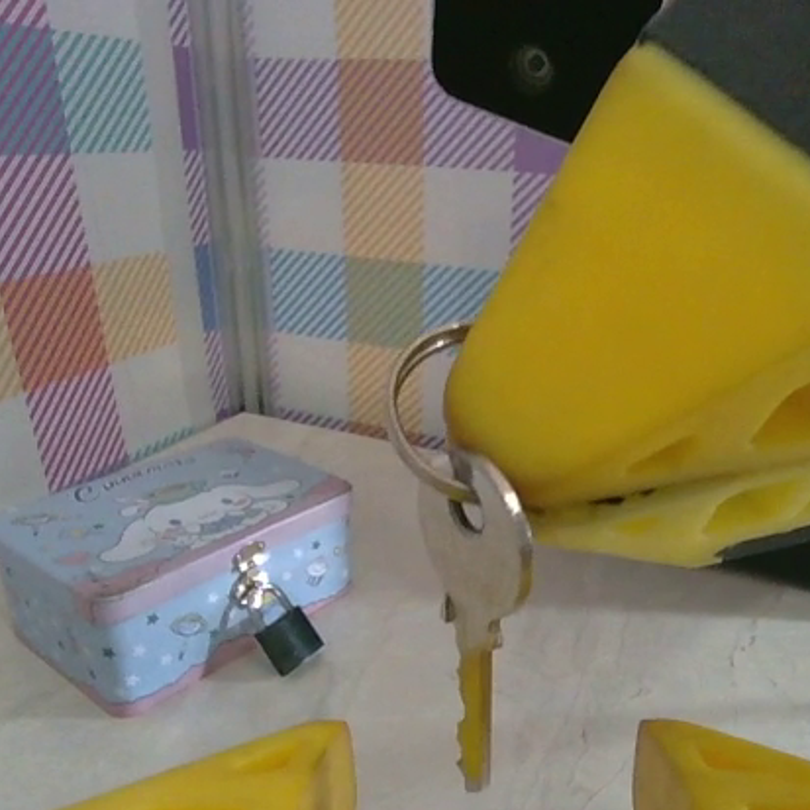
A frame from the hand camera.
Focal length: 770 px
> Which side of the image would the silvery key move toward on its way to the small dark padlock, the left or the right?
left
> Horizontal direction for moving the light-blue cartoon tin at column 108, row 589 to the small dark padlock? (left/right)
right
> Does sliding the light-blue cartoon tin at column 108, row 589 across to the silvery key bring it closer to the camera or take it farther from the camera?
closer
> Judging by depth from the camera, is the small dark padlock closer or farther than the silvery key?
farther
